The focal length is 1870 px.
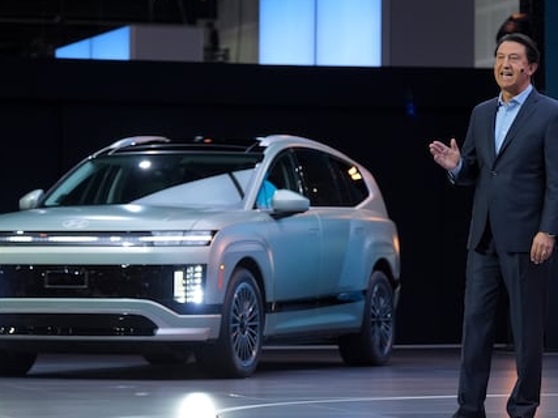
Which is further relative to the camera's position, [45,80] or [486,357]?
[45,80]

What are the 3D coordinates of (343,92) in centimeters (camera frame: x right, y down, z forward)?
(68, -124, 1986)

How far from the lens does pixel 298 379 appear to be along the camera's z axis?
13549mm

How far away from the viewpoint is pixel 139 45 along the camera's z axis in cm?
2804

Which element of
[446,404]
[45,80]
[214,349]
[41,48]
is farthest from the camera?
[41,48]

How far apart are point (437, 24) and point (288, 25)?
9.06 ft

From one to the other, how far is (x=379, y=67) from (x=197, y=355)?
24.0 feet

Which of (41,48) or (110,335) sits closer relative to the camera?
(110,335)

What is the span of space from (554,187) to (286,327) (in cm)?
586

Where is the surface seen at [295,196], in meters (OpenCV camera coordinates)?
(0.13, -0.09, 13.96)

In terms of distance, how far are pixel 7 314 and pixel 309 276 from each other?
2.65 m

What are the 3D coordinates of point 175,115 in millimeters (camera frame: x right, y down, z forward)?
(-1085, -982, 19653)

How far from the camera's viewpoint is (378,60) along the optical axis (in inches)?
809

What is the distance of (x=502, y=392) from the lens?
483 inches

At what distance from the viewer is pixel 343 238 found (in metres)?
15.2

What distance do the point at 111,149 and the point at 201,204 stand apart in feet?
4.23

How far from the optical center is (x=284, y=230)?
1429 centimetres

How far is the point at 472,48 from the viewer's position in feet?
68.9

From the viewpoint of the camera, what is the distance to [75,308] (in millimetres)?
12913

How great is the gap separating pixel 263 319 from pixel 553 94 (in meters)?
5.24

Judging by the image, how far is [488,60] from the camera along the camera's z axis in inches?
2404

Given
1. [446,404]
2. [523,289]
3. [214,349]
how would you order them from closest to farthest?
1. [523,289]
2. [446,404]
3. [214,349]

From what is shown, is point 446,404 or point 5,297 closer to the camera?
point 446,404
